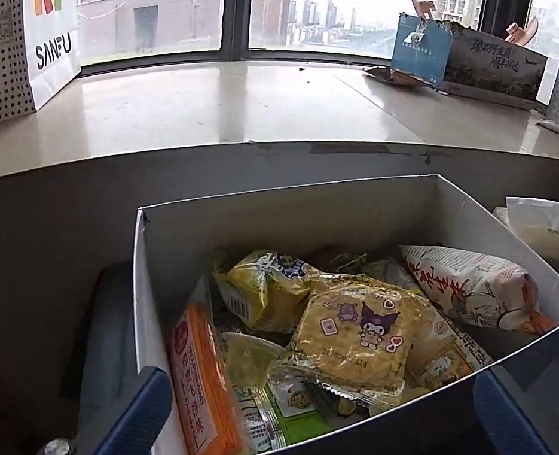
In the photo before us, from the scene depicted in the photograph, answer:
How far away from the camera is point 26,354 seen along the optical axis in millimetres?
436

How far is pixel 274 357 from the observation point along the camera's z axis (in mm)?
236

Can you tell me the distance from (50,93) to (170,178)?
43.1 centimetres

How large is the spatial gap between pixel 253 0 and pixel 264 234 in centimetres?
70.6

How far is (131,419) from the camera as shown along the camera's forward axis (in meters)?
0.08

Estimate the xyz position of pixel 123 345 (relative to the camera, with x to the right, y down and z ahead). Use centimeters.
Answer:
(-14.7, 10.4, 30.7)

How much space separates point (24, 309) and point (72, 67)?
552 mm

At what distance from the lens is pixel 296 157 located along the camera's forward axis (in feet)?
1.23

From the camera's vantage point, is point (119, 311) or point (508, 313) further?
point (119, 311)

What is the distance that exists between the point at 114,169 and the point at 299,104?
266 mm

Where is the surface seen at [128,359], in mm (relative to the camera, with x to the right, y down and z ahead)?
(-137, 112, 293)

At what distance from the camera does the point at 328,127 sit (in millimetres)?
411

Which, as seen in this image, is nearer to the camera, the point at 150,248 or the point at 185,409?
the point at 185,409

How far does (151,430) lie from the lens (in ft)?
0.29

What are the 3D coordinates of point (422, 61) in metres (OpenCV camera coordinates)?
(0.304, -0.375, 0.713)

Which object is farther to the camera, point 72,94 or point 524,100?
point 524,100

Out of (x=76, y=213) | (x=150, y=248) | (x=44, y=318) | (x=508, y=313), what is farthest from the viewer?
(x=44, y=318)

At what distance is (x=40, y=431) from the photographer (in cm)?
55.8

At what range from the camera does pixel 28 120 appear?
0.47 m

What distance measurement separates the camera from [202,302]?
0.28 metres

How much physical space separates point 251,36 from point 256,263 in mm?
727

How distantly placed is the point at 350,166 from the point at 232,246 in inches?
6.48

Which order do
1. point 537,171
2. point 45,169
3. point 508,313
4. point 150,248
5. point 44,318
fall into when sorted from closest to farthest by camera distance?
point 508,313
point 150,248
point 45,169
point 44,318
point 537,171
